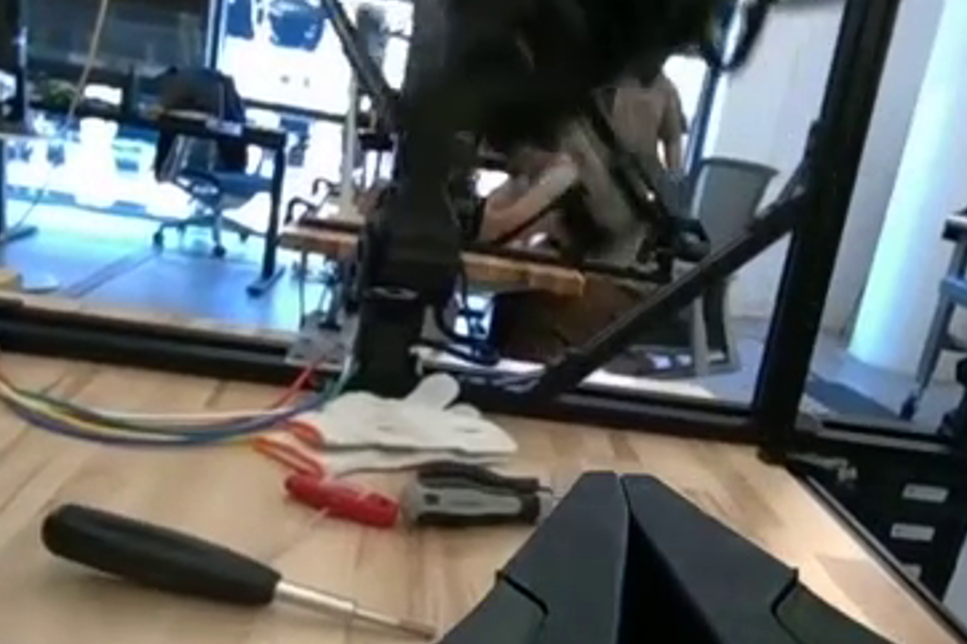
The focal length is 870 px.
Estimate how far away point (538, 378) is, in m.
0.799
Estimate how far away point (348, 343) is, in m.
0.806
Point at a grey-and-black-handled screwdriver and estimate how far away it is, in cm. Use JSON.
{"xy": [134, 551], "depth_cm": 41.7}
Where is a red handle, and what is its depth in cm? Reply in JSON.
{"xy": [343, 501], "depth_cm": 53.1}
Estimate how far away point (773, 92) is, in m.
4.083
